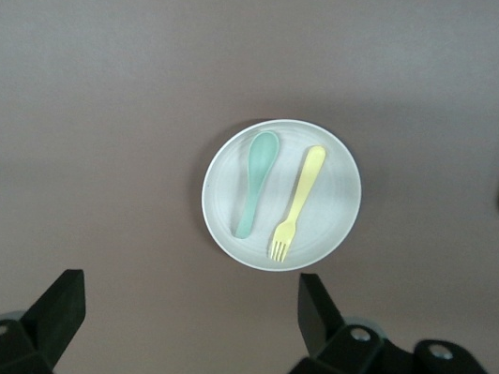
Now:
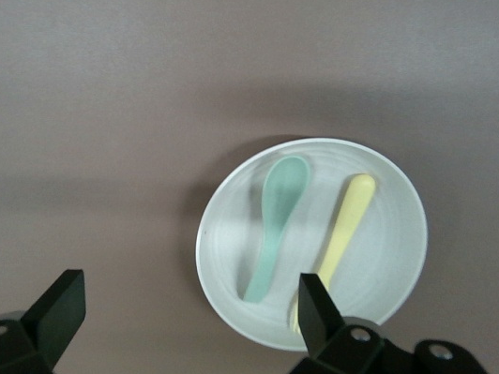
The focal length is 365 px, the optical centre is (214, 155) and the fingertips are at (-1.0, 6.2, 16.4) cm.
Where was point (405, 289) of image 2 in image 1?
[347, 227]
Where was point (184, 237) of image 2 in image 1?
[192, 191]
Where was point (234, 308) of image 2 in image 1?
[230, 242]
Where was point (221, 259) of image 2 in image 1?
[219, 206]
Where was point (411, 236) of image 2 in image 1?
[350, 189]
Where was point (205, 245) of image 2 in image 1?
[208, 196]
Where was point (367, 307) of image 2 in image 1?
[323, 242]
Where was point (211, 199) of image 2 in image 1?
[211, 162]
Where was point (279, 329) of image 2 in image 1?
[260, 257]
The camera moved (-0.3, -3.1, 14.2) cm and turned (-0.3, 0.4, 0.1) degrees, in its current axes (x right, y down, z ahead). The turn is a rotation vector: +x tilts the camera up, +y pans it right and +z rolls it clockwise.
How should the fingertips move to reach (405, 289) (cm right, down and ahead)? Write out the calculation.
Same point in image 1: (347, 227)
Lens distortion: small
Without the rotation = (347, 227) rotated by (0.3, -0.4, -0.1) degrees = (344, 225)
Shift in y = 225 - 289 = -64 px
Pixels from centre = 225 - 155 = 70 px
Depth = (focal length * move down - pixels from centre * move ahead) / shift = (365 * (-3.1) - 70 * 14.2) / (-64) = (-1131.5 - 994) / (-64) = -2125.5 / (-64) = 33.2 cm
Right of the camera: about 17.6 cm
Down from the camera: about 12.2 cm
From the fingertips = (right, down, depth) - fingertips = (17.6, 12.2, 33.2) - (-1.0, 6.2, 16.4) = (18.6, 6.0, 16.8) cm
Between the fingers? no
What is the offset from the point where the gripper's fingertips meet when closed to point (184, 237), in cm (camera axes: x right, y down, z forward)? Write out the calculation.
Same point in image 1: (192, 191)
Lens distortion: small
Without the rotation = (192, 191) rotated by (0.3, -0.4, -0.1) degrees = (190, 189)
Shift in y = 189 - 237 = -48 px
Pixels from centre = 189 - 155 = 34 px
Depth = (focal length * move down - pixels from centre * move ahead) / shift = (365 * (-3.1) - 34 * 14.2) / (-48) = (-1131.5 - 482.8) / (-48) = -1614.3 / (-48) = 33.6 cm
Right of the camera = (x - centre x) * depth / focal length = (184 - 214) * 33.6 / 365 = -2.8 cm
Down from the camera = (y - centre y) * depth / focal length = (237 - 155) * 33.6 / 365 = 7.5 cm
From the fingertips = (right, down, depth) - fingertips = (-2.8, 7.5, 33.6) - (-1.0, 6.2, 16.4) = (-1.8, 1.3, 17.2) cm
Between the fingers? no
